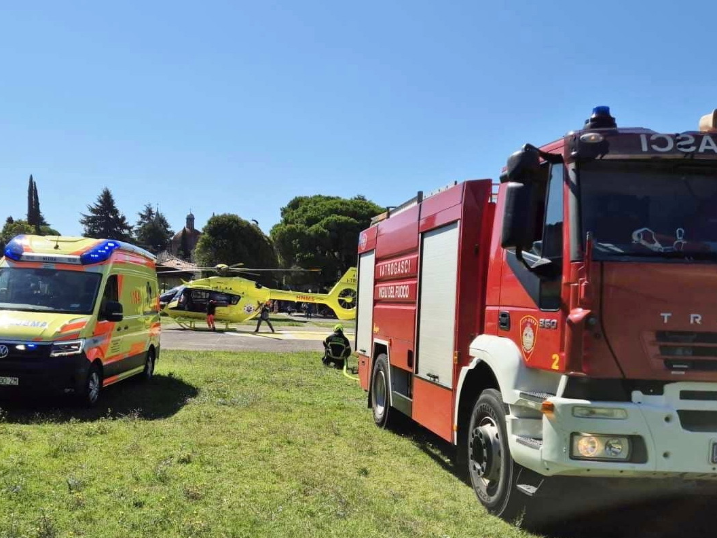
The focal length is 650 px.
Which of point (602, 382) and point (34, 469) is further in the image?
point (34, 469)

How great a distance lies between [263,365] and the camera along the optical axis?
51.8ft

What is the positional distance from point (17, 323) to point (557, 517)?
704 cm

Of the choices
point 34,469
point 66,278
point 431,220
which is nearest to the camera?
point 34,469

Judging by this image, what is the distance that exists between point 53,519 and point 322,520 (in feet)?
6.36

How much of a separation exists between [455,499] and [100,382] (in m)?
5.83

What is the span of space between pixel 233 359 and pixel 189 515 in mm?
11909

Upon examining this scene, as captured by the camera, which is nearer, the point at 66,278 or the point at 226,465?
the point at 226,465

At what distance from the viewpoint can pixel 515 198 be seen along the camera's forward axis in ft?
15.5

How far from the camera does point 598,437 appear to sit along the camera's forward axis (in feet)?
13.9

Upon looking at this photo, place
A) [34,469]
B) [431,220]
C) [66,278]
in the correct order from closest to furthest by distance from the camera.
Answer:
[34,469]
[431,220]
[66,278]

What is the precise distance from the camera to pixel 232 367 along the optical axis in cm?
1485

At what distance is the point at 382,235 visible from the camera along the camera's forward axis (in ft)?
31.3

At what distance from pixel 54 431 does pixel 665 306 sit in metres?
6.50

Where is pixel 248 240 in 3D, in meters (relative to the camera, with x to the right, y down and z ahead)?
(-8.96, -2.29, 52.87)

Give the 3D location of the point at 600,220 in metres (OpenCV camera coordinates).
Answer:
(1.61, -0.32, 4.49)

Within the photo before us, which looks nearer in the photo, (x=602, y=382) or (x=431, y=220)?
(x=602, y=382)

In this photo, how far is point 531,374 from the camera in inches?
186

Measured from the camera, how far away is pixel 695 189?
468 centimetres

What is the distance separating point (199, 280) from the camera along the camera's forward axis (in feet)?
99.9

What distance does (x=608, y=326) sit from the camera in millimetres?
4234

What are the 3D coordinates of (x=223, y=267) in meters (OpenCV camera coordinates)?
(-6.20, -0.04, 29.72)

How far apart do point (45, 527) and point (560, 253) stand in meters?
3.96
